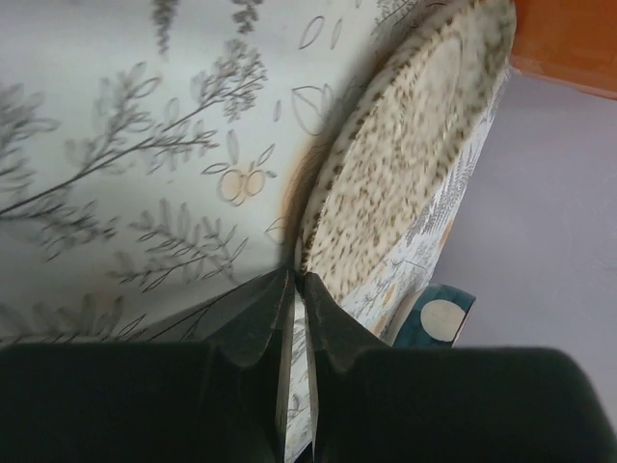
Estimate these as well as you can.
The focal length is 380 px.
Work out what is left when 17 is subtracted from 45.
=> Subtracting 17 from 45 leaves 28.
Let me know how far beyond pixel 110,104 pixel 476,166 sits along the viewing direction. (Unit: centimetres) Roughly is fine. Number only.
=> 42
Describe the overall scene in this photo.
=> A dark two-fingered gripper reaches in from the bottom of the view towards the rim of a pale, speckled plate. The plate rests on a light surface printed with leafy sprigs, with an orange object at the top right and a teal and white object lower down. A plain grey area fills the right side.
what is distance of pixel 415,102 to the camera
(Unit: centimetres) Roughly is fine. Number only.
=> 18
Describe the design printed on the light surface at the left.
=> It has grey sprigs of leaves and outlined leaf shapes, with a few small tan round shapes.
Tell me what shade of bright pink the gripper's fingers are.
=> They aren't pink; they're black.
Where along the depth axis is the beige speckled round plate at pixel 405,154, counting from the camera, in centimetres? Roughly is fine. Number only.
=> 19
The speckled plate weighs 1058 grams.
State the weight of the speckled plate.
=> 1058 grams
